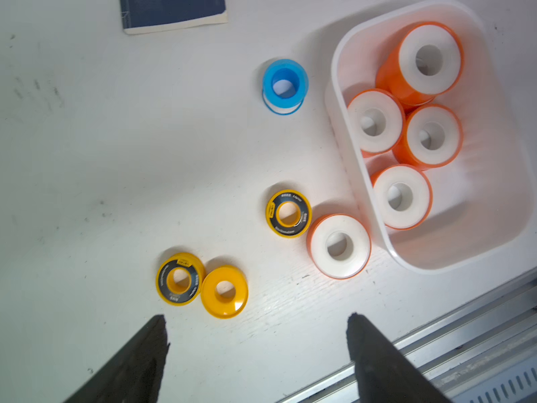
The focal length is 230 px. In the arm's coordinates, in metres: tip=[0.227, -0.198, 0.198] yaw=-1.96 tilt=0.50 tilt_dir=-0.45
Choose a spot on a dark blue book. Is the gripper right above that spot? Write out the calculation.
Dark blue book: pixel (146, 15)
Spot straight below the gripper: (260, 247)
Gap right in the image ≈ -0.136 m
Gap up in the image ≈ 0.266 m
Image right, in the arm's axes = (cos(yaw), sin(yaw)) = (cos(-1.96), sin(-1.96)) = (-0.379, -0.925)
Image up, in the arm's axes = (-sin(yaw), cos(yaw)) = (0.925, -0.379)
Move = gap right · image right + gap up · image up = -0.136 · (-0.379, -0.925) + 0.266 · (0.925, -0.379) = (0.298, 0.025) m
Goal = tip + move = (0.227, -0.198) + (0.298, 0.025) = (0.525, -0.173) m
Length of the move = √(0.298² + 0.025²) = 0.299 m
Lined up (within 0.02 m)? 0.299 ≥ 0.02, so no
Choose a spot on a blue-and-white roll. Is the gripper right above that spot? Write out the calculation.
Blue-and-white roll: pixel (285, 72)
Spot straight below the gripper: (260, 247)
Gap right in the image ≈ 0.031 m
Gap up in the image ≈ 0.198 m
Image right, in the arm's axes = (cos(yaw), sin(yaw)) = (cos(-1.96), sin(-1.96)) = (-0.379, -0.925)
Image up, in the arm's axes = (-sin(yaw), cos(yaw)) = (0.925, -0.379)
Move = gap right · image right + gap up · image up = 0.031 · (-0.379, -0.925) + 0.198 · (0.925, -0.379) = (0.171, -0.104) m
Goal = tip + move = (0.227, -0.198) + (0.171, -0.104) = (0.398, -0.302) m
Length of the move = √(0.171² + (-0.104)²) = 0.200 m
Lined up (within 0.02 m)? 0.200 ≥ 0.02, so no
